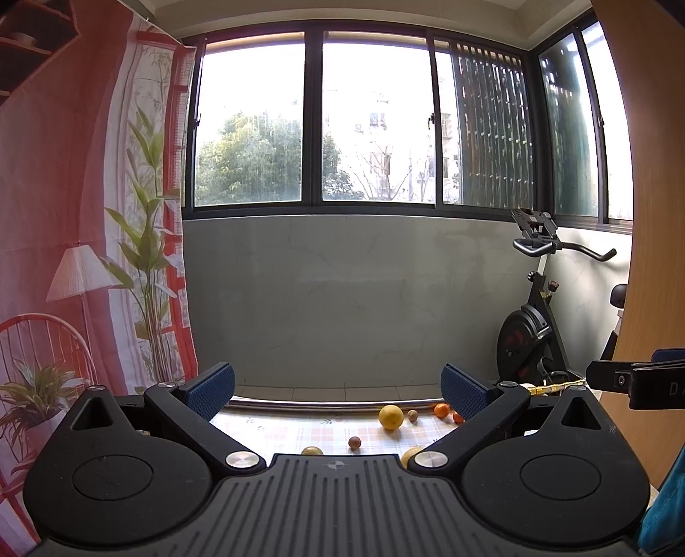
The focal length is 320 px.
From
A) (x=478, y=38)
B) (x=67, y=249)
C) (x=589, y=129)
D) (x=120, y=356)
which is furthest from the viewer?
(x=478, y=38)

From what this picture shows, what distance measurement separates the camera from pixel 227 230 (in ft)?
5.45

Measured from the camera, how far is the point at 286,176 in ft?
5.76

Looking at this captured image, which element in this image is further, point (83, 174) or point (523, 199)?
point (523, 199)

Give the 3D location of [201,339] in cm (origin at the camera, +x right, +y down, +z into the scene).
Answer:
(-80.5, 29.4, 176.7)

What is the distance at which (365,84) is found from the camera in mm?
1635

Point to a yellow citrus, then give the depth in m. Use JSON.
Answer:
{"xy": [391, 416], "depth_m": 0.671}

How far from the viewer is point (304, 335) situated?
1769 millimetres

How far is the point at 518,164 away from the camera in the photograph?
175.3cm

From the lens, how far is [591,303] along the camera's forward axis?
3.989ft

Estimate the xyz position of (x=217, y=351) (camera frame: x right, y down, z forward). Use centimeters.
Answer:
(-70.5, 36.6, 178.3)

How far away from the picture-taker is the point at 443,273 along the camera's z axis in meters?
1.70

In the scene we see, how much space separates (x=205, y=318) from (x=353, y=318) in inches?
33.47

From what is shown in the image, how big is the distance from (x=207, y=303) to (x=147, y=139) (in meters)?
1.07

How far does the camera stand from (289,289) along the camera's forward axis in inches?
67.69

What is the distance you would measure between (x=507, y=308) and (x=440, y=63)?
1.62 metres

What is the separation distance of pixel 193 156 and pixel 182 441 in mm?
2028

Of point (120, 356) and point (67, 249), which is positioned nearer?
point (67, 249)
